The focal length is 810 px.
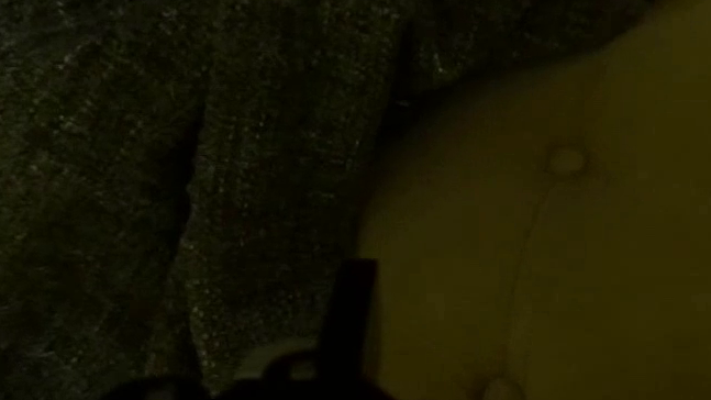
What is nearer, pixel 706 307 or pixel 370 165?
pixel 706 307

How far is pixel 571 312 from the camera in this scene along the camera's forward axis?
363 millimetres

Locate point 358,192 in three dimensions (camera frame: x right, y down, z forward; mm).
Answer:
(2, -4, 410)

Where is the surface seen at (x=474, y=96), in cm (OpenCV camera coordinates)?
(6.5, -5.7, 43.5)

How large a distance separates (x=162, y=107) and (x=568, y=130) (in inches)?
7.84

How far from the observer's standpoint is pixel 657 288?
0.352 meters

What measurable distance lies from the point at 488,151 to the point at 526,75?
0.050 metres

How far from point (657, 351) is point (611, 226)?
6.3 cm

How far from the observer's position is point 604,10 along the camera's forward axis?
1.325ft

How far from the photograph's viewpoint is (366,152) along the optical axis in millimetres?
396

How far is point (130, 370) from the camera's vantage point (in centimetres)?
41.7

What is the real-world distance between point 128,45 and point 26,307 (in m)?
0.142

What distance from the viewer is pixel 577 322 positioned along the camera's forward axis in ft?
1.183

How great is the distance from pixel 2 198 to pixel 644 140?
1.018 feet

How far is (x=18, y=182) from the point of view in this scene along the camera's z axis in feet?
1.314

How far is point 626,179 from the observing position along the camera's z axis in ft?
1.251

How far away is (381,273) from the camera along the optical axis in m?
0.411

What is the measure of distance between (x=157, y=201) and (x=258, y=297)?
65 mm

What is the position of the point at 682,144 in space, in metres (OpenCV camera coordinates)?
(0.160, -0.027, 0.378)
